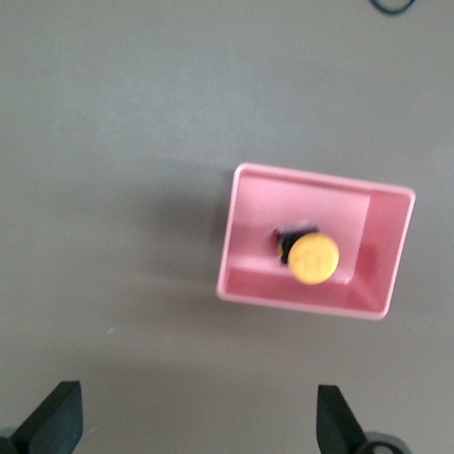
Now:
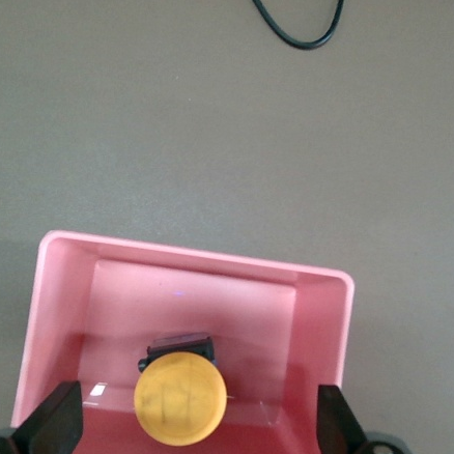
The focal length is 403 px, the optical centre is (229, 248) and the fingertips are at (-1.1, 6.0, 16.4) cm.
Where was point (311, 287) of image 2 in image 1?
[383, 197]
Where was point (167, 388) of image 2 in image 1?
[308, 252]
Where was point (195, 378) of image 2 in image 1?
[323, 248]
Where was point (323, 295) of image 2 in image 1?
[392, 203]
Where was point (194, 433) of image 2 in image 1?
[320, 277]
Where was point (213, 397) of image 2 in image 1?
[331, 258]
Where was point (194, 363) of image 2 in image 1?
[323, 239]
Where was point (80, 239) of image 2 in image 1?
[251, 168]
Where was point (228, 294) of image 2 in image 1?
[325, 199]
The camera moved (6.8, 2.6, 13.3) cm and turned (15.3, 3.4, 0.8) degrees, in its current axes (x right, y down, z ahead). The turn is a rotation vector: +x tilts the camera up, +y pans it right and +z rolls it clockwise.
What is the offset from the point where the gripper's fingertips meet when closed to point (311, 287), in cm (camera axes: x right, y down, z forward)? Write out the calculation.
In image 1: (383, 197)
Lens distortion: small
Without the rotation = (383, 197) rotated by (-15.3, -3.4, -0.8) degrees = (356, 303)
Disparity in x = 356 - 311 = 45 px
Pixels from centre = 356 - 229 = 127 px
Depth = (focal length * move right - pixels from centre * move ahead) / disparity = (403 * 6.8 - 127 * 13.3) / 45 = (2740.4 - 1689.1) / 45 = 1051.3 / 45 = 23.4 cm
Right of the camera = (x - centre x) * depth / focal length = (311 - 229) * 23.4 / 403 = 4.8 cm
Down from the camera = (y - centre y) * depth / focal length = (287 - 248) * 23.4 / 403 = 2.3 cm
From the fingertips = (right, down, depth) - fingertips = (4.8, 2.3, 23.4) - (-1.1, 6.0, 16.4) = (5.9, -3.7, 7.0) cm
If I closed now, would that point be between the fingertips? no
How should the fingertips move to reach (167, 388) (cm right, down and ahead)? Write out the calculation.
In image 1: (308, 252)
Lens distortion: small
Without the rotation = (308, 252) rotated by (-15.3, -3.4, -0.8) degrees = (287, 361)
Disparity in x = 287 - 167 = 120 px
Pixels from centre = 287 - 229 = 58 px
Depth = (focal length * move right - pixels from centre * move ahead) / disparity = (403 * 6.8 - 58 * 13.3) / 120 = (2740.4 - 771.4) / 120 = 1969 / 120 = 16.4 cm
Right of the camera = (x - centre x) * depth / focal length = (167 - 229) * 16.4 / 403 = -2.5 cm
Down from the camera = (y - centre y) * depth / focal length = (388 - 248) * 16.4 / 403 = 5.7 cm
From the fingertips = (right, down, depth) - fingertips = (-2.5, 5.7, 16.4) - (-1.1, 6.0, 16.4) = (-1.4, -0.3, 0.0) cm
If I closed now, would that point be between the fingertips? yes
